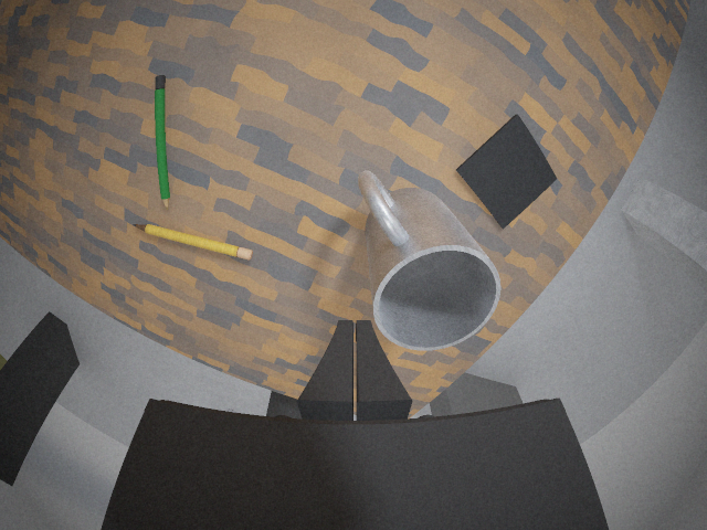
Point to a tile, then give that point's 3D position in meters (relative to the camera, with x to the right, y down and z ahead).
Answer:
[508, 171], at (0.130, -0.078, 0.212)

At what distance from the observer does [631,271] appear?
118.1 cm

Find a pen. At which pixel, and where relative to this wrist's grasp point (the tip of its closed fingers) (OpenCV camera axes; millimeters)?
(196, 241), offset (-143, -46, 124)

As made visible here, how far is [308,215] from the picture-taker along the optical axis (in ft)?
0.78

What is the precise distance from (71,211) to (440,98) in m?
0.40

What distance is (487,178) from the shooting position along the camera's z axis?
21.6cm

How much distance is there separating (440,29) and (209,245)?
0.856ft

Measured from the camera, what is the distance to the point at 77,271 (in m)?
0.26

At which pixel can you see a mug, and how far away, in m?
(432, 282), 0.230 m

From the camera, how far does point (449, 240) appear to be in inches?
5.61

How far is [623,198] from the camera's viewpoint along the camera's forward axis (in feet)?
3.15

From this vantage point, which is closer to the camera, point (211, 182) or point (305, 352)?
point (211, 182)

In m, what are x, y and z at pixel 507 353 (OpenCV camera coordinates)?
(0.881, 0.508, 1.456)

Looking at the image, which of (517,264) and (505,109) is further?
(517,264)

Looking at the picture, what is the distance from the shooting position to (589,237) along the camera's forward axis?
42.39 inches

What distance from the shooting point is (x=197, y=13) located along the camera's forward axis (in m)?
0.14

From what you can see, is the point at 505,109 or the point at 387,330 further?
the point at 505,109

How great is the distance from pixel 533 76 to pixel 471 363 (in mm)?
327

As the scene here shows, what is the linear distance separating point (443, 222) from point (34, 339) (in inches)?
100.20

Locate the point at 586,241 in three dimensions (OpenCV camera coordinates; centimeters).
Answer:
(111.5, -11.4, 108.6)
